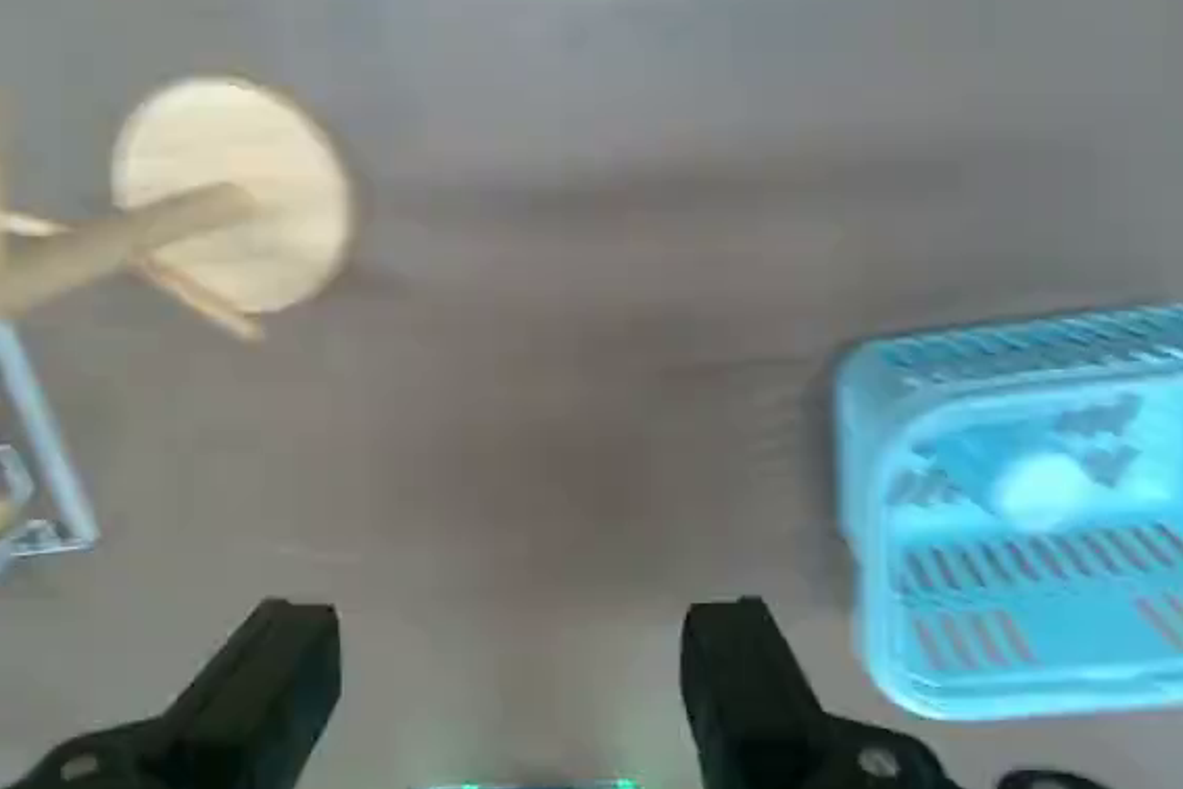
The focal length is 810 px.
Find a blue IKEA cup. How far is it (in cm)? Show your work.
Pixel: (1029, 487)
Opposite edges: (985, 507), (1052, 433)
Apparent size = √((1052 − 985)² + (507 − 433)²) = 100 px
Physical size ≈ 5.9 cm
Depth = focal length × physical size / apparent size = 810 × 5.9 / 100 = 47.8 cm
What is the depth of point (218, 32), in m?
0.484
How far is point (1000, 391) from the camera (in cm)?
38.7
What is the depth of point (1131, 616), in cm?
48.9
